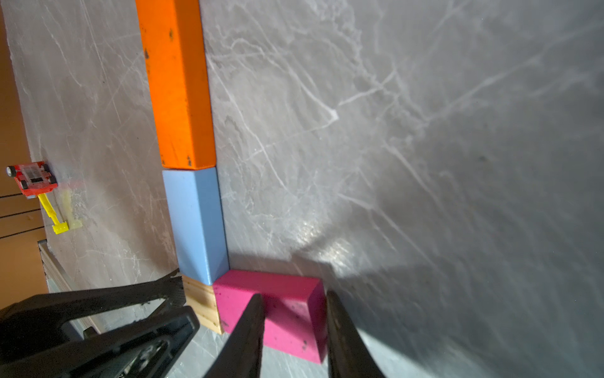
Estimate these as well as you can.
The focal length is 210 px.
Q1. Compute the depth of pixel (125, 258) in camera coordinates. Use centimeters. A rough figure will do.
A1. The depth is 21 centimeters.

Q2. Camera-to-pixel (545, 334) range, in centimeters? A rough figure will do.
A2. Close to 6 centimeters.

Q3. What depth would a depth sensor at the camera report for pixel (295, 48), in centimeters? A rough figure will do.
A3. Somewhere near 8 centimeters.

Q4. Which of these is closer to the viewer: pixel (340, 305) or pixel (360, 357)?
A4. Pixel (360, 357) is closer to the camera.

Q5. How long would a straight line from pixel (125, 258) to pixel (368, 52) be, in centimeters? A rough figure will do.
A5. About 26 centimeters.

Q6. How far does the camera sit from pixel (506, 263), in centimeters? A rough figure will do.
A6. Roughly 6 centimeters.

